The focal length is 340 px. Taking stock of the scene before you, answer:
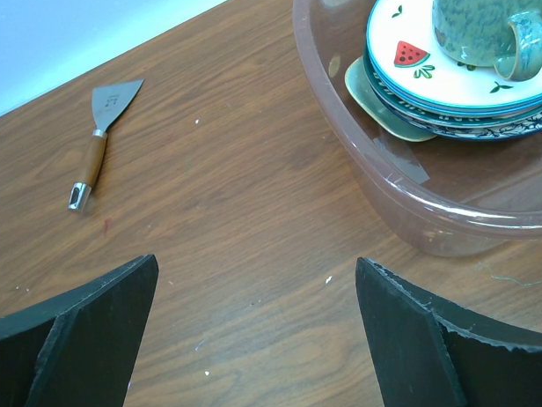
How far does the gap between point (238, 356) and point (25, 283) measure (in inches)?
11.62

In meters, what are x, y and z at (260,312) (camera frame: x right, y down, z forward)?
(-0.011, 0.109, 0.343)

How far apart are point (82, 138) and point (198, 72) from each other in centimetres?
19.6

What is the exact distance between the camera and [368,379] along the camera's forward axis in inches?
11.71

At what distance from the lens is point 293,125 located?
16.71 inches

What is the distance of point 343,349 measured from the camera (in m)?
0.312

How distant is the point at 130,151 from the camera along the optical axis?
47.1 centimetres

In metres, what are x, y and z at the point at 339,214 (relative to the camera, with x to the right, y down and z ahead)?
(0.073, 0.012, 0.365)

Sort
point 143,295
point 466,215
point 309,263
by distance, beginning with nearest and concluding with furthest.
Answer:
point 143,295 → point 466,215 → point 309,263

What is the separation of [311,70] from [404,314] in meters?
0.199

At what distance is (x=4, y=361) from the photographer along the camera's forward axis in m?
0.063

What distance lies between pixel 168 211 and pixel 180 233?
35mm

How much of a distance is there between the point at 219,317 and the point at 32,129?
44.2cm

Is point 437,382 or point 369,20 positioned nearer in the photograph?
point 437,382

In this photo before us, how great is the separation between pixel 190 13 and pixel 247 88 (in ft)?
0.678

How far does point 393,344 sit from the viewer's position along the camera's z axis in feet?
0.334

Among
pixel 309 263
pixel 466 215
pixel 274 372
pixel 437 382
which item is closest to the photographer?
pixel 437 382

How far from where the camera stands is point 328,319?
0.325 metres

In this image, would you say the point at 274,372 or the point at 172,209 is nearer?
the point at 274,372

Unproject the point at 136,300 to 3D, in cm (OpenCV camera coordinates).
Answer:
(-4.9, 3.5, 12.4)

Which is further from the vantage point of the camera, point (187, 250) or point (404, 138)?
point (187, 250)

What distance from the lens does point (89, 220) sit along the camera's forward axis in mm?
440

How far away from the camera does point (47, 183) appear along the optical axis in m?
0.484
